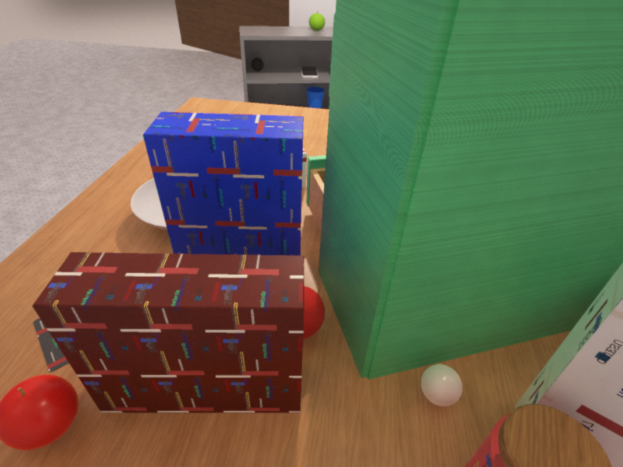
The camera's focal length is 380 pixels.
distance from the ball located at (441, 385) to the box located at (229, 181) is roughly 0.300 m
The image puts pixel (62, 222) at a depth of 0.602 m.
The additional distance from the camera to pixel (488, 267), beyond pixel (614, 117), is 0.073 m.
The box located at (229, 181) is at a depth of 0.410 m.
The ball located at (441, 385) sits 0.369 m from the camera.
